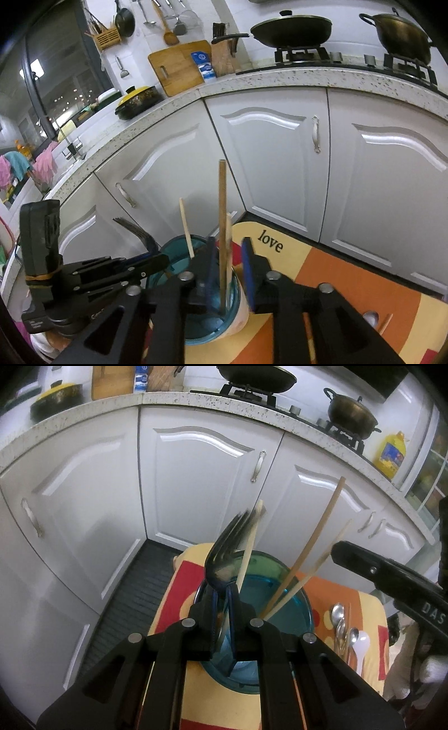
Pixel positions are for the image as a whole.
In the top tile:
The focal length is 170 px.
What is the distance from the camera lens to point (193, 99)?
1.755ft

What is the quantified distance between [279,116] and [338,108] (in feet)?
0.581

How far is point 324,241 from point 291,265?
537 millimetres

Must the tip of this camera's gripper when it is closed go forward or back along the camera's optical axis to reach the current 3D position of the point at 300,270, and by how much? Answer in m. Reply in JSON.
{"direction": "forward", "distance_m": 0.128}

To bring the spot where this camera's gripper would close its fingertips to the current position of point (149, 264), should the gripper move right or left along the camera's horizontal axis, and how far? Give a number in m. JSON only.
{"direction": "left", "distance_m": 0.079}

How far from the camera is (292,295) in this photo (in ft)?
0.208

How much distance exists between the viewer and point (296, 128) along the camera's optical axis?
42.8cm

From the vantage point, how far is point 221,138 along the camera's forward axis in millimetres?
701

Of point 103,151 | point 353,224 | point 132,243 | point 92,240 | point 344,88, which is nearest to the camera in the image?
point 344,88

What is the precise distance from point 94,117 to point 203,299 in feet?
3.635

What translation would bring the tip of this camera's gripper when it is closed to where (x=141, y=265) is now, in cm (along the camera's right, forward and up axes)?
(-8.6, 2.3, -3.1)

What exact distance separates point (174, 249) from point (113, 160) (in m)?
0.403

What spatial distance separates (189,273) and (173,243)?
5.07 inches

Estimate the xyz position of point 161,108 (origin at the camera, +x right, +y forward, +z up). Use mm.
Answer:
(-204, 467, 288)

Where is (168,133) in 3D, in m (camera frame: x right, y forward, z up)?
(-0.195, 0.543, 0.224)

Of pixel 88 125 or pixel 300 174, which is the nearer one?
pixel 300 174

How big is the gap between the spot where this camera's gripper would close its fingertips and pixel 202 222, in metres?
0.683

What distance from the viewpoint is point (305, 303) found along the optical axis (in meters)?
0.061

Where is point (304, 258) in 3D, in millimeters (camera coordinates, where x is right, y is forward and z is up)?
(139, 269, -104)

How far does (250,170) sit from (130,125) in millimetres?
504

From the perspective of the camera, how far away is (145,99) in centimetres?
68.7

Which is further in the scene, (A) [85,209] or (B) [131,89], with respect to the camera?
(B) [131,89]

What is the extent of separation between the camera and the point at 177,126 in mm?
557

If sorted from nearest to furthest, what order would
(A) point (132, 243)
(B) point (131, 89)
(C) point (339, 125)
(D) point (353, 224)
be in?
(C) point (339, 125) → (D) point (353, 224) → (A) point (132, 243) → (B) point (131, 89)

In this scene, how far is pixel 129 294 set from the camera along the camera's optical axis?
0.060 metres

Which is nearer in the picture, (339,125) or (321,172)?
(339,125)

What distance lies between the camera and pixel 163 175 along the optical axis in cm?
58.4
